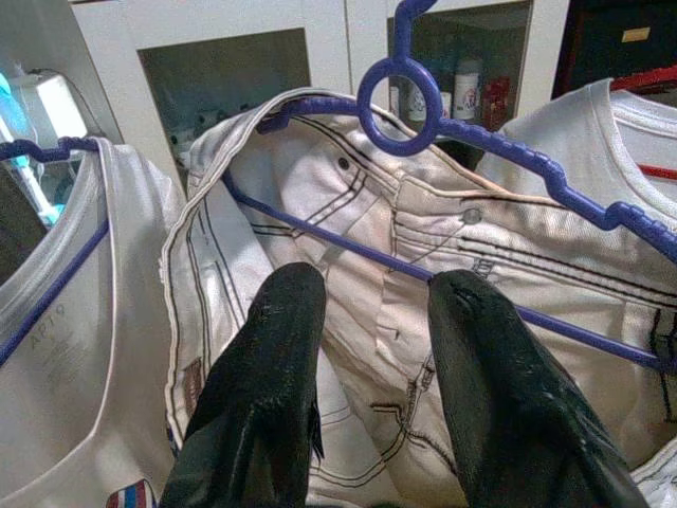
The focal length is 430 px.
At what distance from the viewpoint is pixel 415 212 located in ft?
0.719

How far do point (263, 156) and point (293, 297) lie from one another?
0.181m

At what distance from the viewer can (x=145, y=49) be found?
0.595 m

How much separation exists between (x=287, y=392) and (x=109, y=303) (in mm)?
266

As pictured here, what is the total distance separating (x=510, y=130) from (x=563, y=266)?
198 millimetres

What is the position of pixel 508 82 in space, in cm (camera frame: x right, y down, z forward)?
(30.0, -31.3, 77.0)

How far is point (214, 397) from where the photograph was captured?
6.3cm

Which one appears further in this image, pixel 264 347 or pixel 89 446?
pixel 89 446

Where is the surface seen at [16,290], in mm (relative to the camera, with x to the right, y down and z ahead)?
(-184, 19, 241)

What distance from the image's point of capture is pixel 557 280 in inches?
8.06

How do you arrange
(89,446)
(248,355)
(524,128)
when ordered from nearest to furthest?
(248,355) < (89,446) < (524,128)

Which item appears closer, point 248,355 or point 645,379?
point 248,355

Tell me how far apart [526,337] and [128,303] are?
26.3 cm

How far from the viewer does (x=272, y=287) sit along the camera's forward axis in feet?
0.283

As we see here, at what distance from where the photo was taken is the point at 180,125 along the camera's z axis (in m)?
0.813

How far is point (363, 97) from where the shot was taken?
0.194 m

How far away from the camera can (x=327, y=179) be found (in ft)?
0.809

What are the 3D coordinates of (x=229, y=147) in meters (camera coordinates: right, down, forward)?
(-0.056, -0.054, 0.213)

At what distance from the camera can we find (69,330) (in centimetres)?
26.4

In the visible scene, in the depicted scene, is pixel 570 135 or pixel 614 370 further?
pixel 570 135

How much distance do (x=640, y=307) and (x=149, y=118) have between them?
65.9cm

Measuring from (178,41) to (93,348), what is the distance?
19.15 inches

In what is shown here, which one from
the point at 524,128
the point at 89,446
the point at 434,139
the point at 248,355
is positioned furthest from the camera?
the point at 524,128
